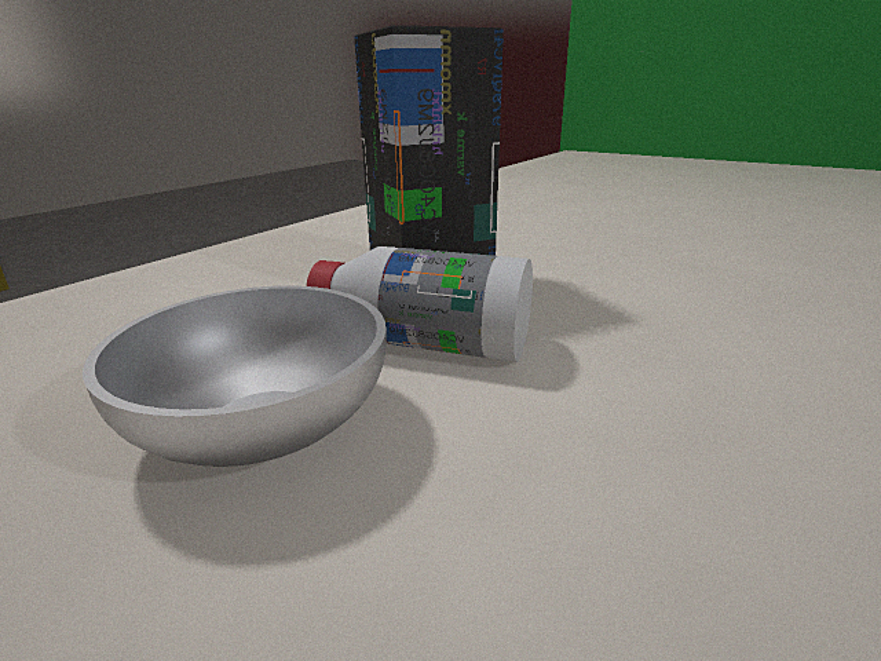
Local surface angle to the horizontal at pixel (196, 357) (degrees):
52°
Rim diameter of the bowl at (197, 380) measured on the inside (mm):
98 millimetres
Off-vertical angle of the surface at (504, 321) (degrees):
10°
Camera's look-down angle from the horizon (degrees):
26°
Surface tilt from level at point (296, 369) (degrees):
35°
